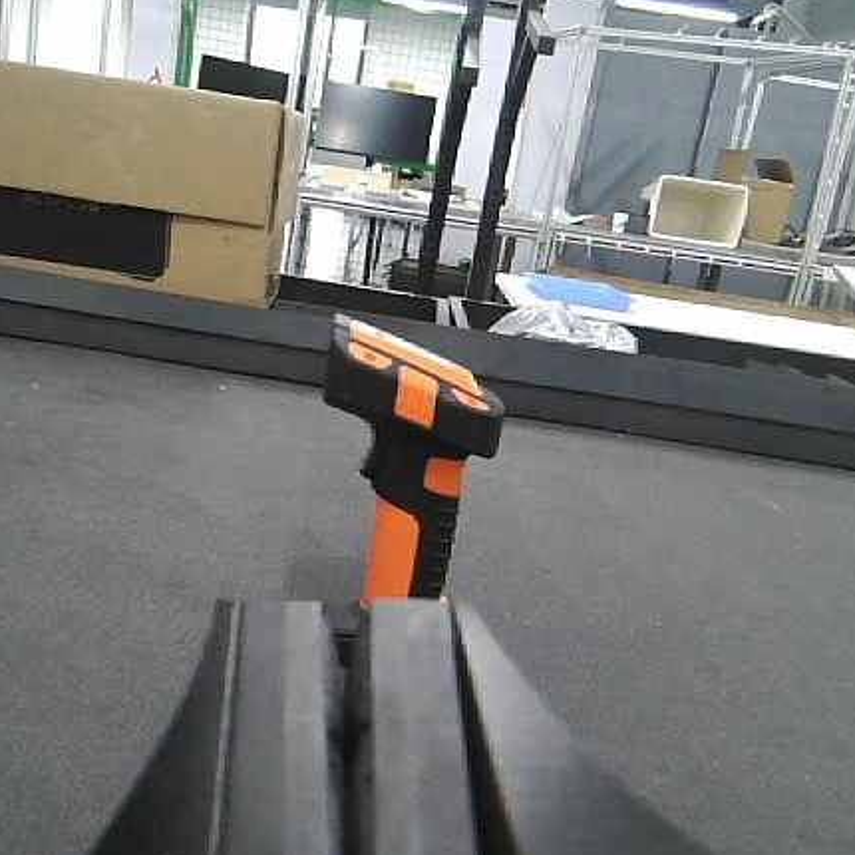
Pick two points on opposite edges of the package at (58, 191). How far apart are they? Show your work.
Physical span ≈ 21.6 cm
Endpoints: (47, 269), (77, 74)
Span in the image = √((77 - 47)² + (269 - 74)²) = 197 px
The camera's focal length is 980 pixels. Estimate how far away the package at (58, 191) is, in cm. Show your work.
Depth = focal length × physical span / span in the image = 980 × 21.6 / 197 = 107.5 cm
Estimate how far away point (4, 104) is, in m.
1.065
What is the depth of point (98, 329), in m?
1.109
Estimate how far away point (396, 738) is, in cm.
8.7
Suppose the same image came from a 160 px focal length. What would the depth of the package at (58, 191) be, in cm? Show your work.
Depth = focal length × physical span / span in the image = 160 × 21.6 / 197 = 17.5 cm
